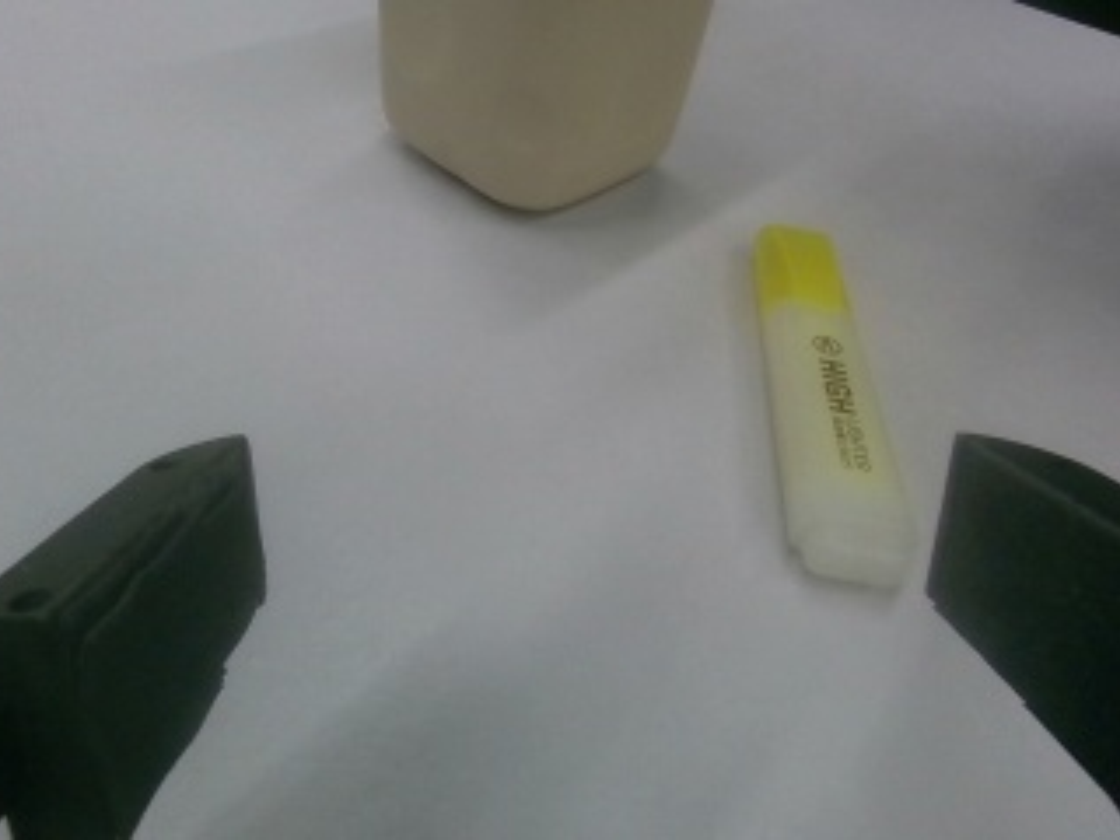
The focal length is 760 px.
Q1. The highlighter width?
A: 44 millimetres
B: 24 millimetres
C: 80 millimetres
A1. B

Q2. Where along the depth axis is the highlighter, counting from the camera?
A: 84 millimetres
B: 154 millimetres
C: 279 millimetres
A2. B

